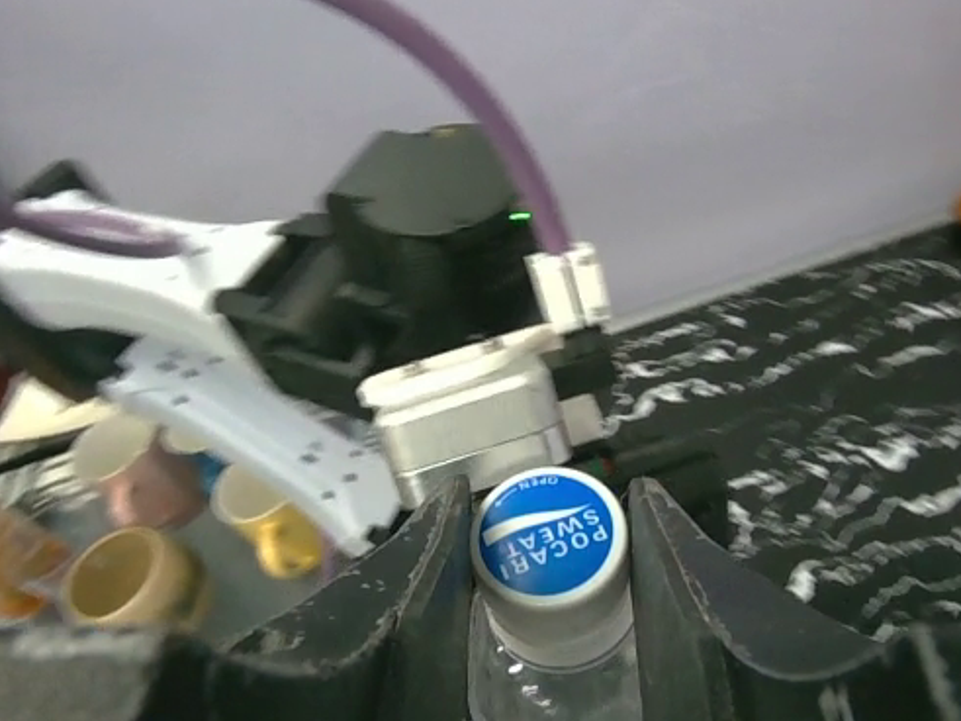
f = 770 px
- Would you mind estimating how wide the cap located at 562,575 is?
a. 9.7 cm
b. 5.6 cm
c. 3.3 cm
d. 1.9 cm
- d
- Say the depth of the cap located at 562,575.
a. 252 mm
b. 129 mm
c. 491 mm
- b
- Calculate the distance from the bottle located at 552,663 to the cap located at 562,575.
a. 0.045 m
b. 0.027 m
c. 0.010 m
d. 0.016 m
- b
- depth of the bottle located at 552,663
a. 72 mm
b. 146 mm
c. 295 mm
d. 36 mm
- b
